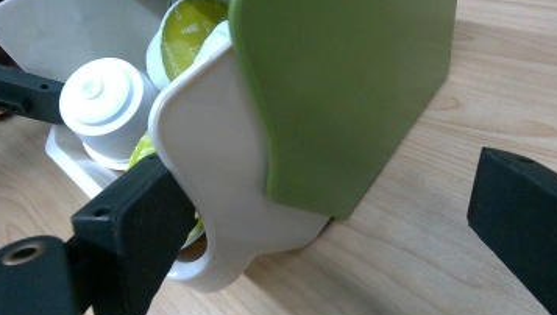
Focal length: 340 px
**What's the depth to the white capsule near (109, 106)? I need it in millimetres. A rough figure will do.**
Around 152 millimetres

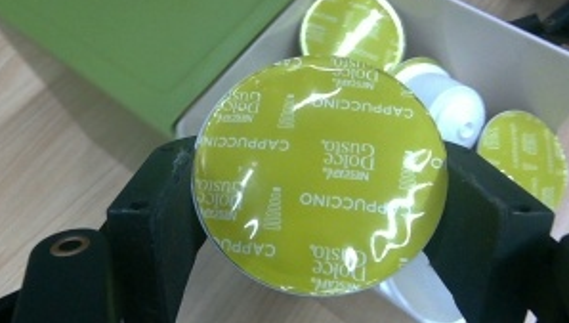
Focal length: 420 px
**What's the depth to point (245, 169)? I need it in millimetres. A rough figure will do.**
Around 83 millimetres

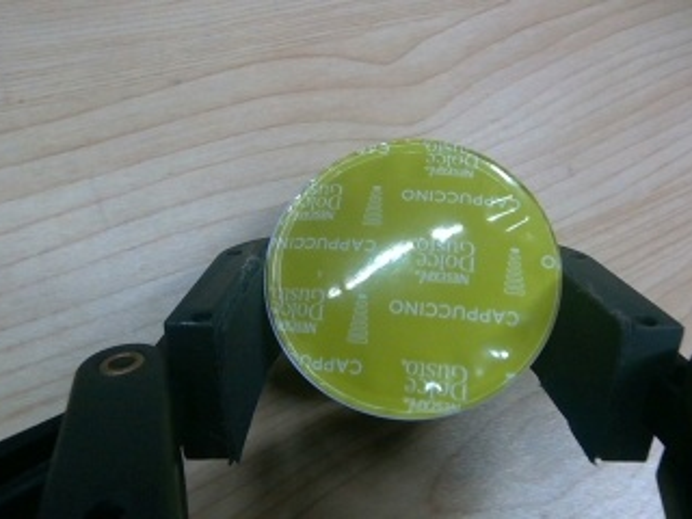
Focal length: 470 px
**What's the depth to point (437, 407)? I need it in millimetres. A rough figure will do.**
Around 75 millimetres

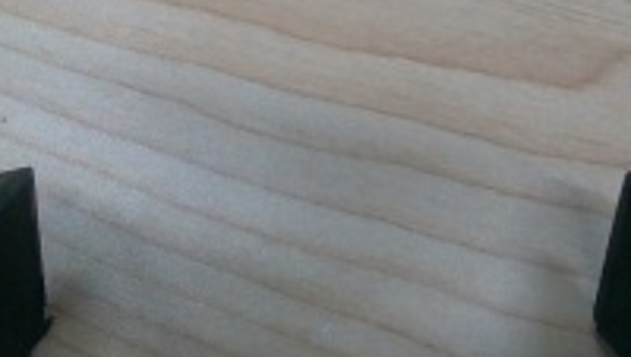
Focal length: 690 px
**What's the depth to point (304, 165)? I need it in millimetres. A rough figure will do.**
Around 111 millimetres

